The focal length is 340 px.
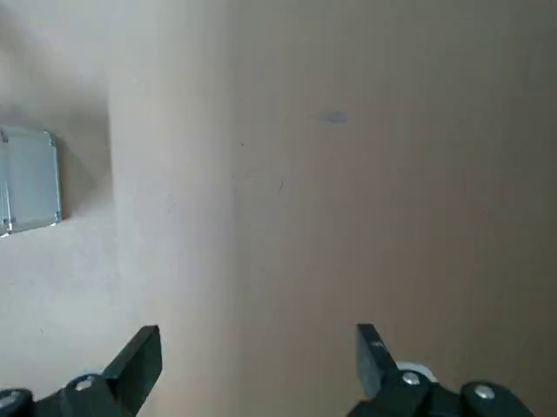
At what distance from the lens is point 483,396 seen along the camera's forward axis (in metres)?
0.09

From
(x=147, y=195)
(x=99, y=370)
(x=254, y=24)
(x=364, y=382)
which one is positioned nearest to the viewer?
(x=364, y=382)

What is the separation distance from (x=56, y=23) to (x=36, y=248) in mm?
397

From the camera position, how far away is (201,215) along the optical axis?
596mm

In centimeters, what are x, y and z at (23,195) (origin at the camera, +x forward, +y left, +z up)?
(50.6, 38.9, 2.1)

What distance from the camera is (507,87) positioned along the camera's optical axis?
0.56 metres

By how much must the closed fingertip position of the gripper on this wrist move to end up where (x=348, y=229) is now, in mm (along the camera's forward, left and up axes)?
(437, -130, 20)

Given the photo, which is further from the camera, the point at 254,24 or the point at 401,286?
the point at 401,286

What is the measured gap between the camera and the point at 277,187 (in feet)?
1.93

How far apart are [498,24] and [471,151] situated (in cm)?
20.7

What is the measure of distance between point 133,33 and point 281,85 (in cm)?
26.4

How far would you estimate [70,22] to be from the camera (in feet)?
1.85

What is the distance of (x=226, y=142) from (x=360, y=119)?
0.23 meters

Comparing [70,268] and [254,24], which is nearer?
[254,24]

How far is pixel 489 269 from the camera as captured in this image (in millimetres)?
594

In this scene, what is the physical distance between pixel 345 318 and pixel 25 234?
60.3cm

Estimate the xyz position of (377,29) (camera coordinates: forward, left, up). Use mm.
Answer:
(551, -161, 299)

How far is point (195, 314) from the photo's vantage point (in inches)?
24.39

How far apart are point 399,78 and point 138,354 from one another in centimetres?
57.6

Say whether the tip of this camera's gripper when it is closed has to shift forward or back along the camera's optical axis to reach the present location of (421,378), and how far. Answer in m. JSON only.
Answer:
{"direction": "back", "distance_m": 0.060}

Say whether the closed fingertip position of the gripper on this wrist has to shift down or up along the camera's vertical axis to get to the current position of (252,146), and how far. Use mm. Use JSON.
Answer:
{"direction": "up", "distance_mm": 164}

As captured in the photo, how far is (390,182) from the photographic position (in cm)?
58.1

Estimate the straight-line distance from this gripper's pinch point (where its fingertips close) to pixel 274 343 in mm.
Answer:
505

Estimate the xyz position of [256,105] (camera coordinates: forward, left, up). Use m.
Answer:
(0.571, 0.040, 0.178)

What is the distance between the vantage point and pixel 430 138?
57.0 centimetres

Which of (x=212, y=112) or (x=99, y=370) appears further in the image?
(x=99, y=370)

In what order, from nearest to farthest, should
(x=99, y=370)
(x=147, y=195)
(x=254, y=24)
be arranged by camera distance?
(x=254, y=24) → (x=147, y=195) → (x=99, y=370)
